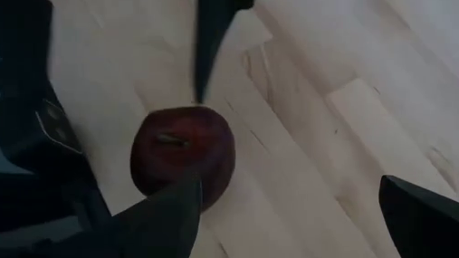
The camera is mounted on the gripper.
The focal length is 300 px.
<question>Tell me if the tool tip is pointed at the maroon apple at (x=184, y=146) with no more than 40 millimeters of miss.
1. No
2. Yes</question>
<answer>1. No</answer>
